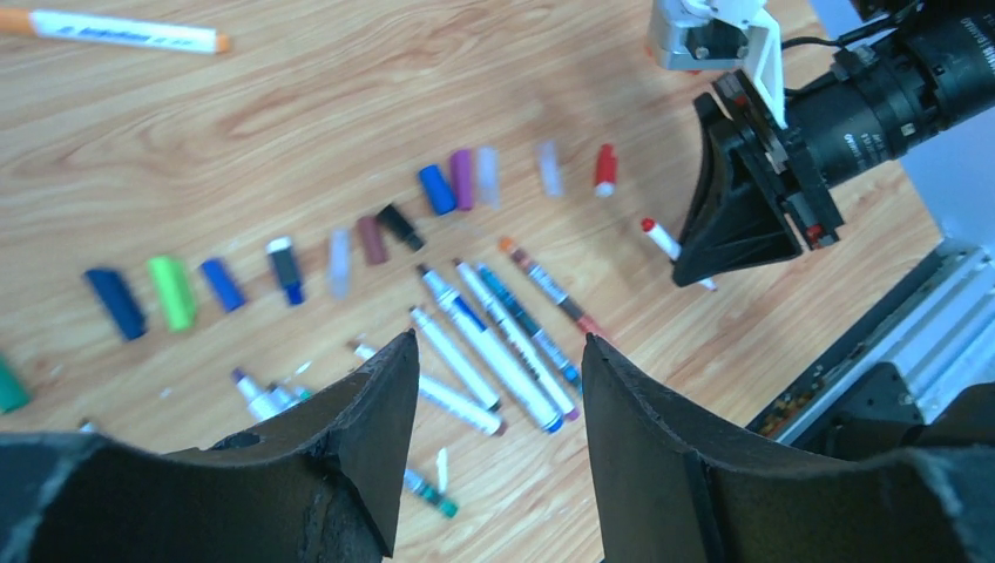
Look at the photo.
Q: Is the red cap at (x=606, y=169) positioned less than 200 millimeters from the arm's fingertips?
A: no
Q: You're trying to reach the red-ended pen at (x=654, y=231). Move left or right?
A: right
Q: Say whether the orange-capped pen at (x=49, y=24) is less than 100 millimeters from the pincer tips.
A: no
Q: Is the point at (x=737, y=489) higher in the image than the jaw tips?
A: no
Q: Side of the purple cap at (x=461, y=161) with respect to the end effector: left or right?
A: left
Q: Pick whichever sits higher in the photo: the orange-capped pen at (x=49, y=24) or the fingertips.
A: the orange-capped pen at (x=49, y=24)
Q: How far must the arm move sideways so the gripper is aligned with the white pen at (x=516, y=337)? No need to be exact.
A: 8 millimeters to the right
